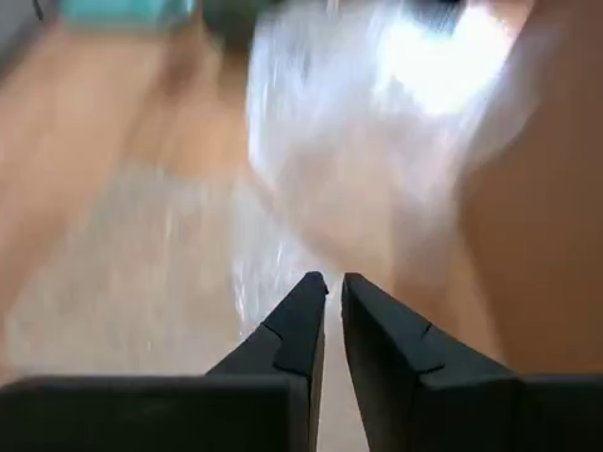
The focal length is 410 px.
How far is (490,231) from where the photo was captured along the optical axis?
0.245 metres

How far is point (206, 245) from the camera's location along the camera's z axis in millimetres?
251

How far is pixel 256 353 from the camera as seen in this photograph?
6.4cm

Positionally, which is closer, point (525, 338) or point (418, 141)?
point (525, 338)

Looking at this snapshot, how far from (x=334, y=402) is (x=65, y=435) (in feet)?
0.602

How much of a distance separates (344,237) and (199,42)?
0.238 m

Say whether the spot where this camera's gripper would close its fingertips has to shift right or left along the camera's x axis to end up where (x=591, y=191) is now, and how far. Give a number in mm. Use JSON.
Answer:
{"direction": "right", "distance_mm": 114}

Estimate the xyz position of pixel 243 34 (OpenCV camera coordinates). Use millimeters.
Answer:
(-53, -175, 372)

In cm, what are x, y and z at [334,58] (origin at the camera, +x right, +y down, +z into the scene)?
(2.9, -14.4, 35.0)

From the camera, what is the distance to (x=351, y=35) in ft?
1.203

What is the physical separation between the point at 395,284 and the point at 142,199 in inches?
6.76

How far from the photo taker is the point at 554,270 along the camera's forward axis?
0.642ft

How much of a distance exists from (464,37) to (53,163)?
1.163ft

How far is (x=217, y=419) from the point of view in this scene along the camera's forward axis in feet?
0.113

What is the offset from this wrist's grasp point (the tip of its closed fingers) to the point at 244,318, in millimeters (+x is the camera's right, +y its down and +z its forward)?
(-43, 32, 118)

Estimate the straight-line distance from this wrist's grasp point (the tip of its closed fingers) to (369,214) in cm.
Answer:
16.1

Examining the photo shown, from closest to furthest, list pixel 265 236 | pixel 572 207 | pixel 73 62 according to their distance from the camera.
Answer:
pixel 572 207, pixel 265 236, pixel 73 62

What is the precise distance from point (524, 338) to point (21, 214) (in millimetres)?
312

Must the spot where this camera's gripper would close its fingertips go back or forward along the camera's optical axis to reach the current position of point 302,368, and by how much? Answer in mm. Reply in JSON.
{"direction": "back", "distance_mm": 49}

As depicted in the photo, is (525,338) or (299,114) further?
(299,114)

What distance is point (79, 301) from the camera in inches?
9.12

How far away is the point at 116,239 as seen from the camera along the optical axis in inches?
10.05

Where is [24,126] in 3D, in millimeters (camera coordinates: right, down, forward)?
(-212, -76, 311)

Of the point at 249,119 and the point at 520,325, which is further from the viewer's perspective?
the point at 249,119

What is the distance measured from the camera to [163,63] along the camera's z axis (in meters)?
0.350

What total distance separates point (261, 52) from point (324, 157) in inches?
5.21

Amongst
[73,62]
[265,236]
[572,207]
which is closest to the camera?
[572,207]
